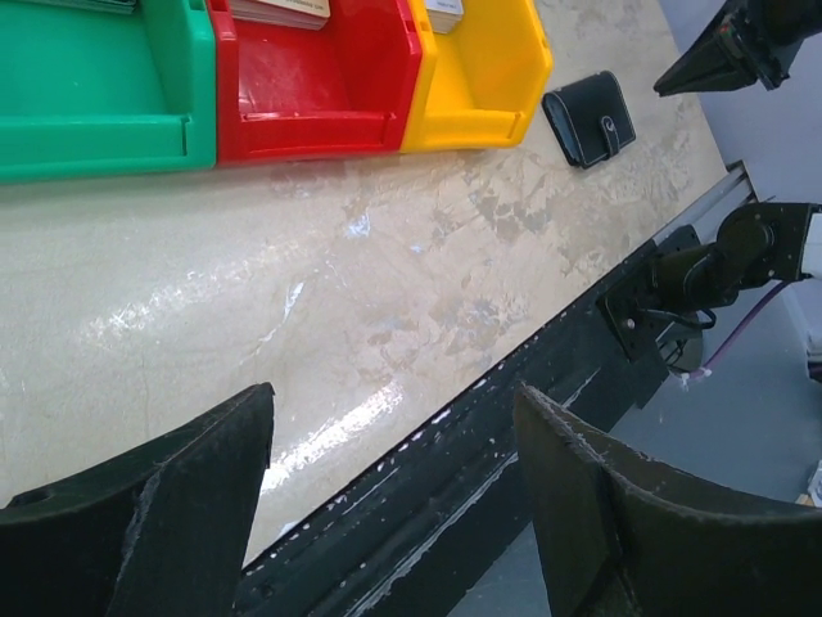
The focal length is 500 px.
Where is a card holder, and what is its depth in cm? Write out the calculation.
Position in the image: (586, 112)
Edges: (574, 82), (608, 158)
Span in pixels = sqrt((608 - 574)^2 + (158 - 82)^2) = 83 px
Actual span ≈ 7.9 cm
Distance = focal length * actual span / span in pixels = 500 * 7.9 / 83 = 47.6 cm
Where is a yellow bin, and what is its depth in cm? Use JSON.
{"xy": [483, 71], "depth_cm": 40.3}
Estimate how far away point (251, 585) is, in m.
0.270
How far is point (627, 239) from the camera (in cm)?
51.4
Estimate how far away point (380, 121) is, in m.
0.314
